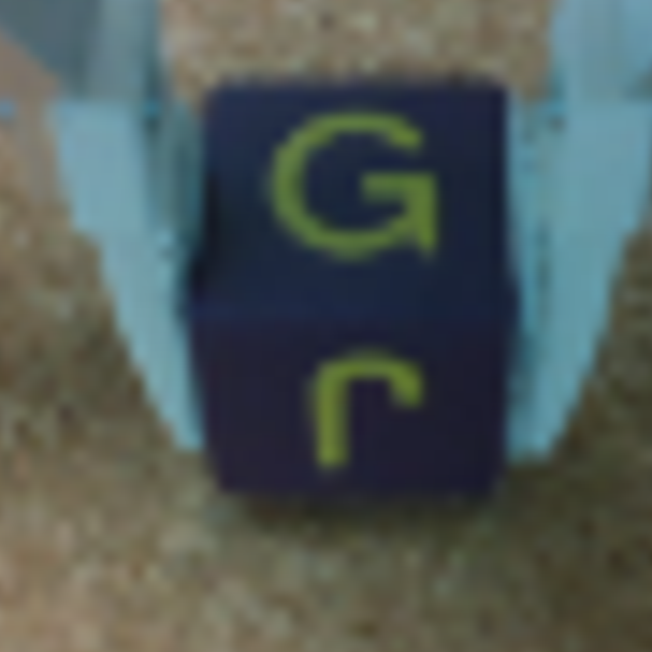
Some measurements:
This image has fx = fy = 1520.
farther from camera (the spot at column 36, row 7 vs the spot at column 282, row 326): The spot at column 282, row 326
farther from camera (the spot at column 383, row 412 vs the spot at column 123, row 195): The spot at column 383, row 412
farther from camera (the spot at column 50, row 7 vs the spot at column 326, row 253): The spot at column 326, row 253
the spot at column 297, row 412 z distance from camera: 0.185 meters
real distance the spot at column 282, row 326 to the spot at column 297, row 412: 0.018 meters
